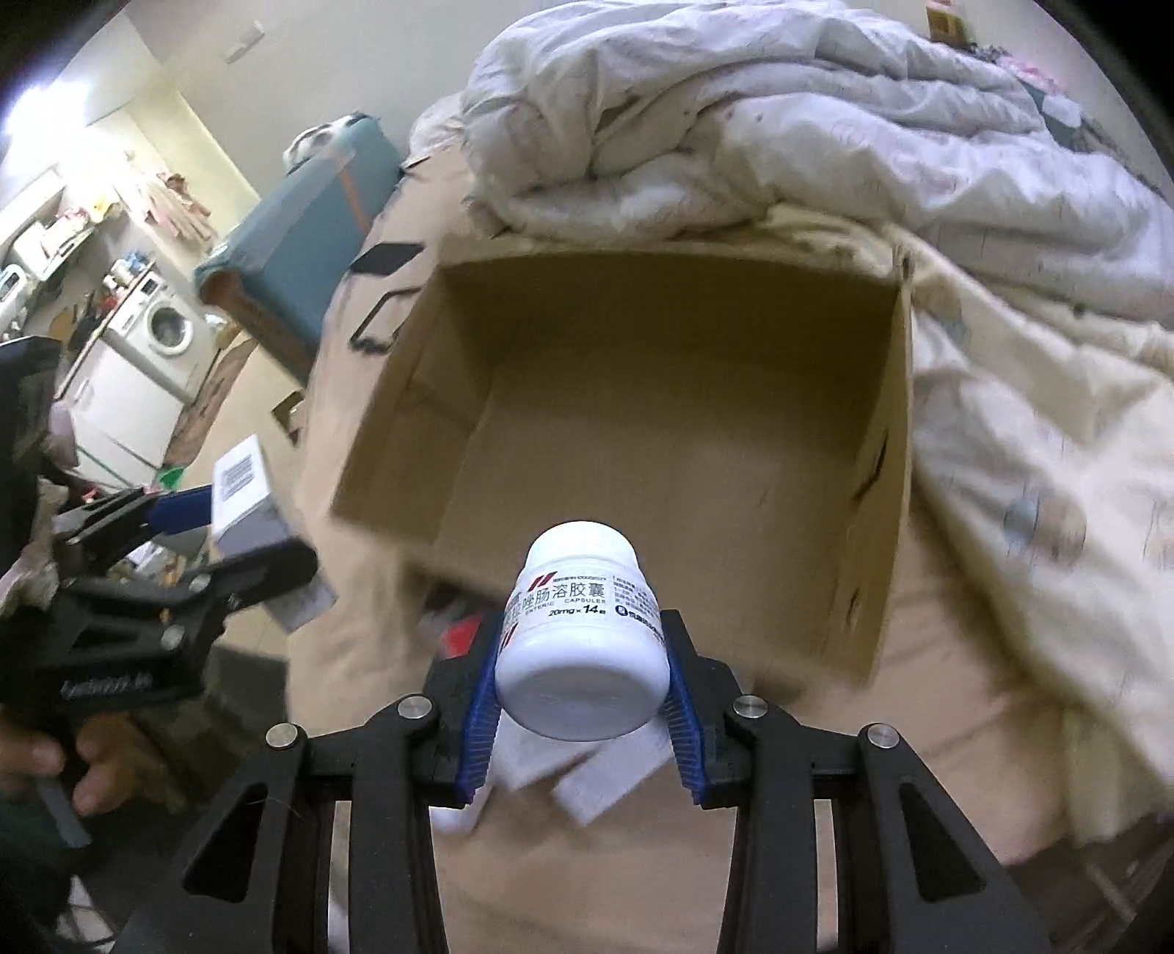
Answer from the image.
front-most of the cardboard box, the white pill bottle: the white pill bottle
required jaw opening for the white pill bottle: 35 millimeters
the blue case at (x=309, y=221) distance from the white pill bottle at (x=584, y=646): 673 millimeters
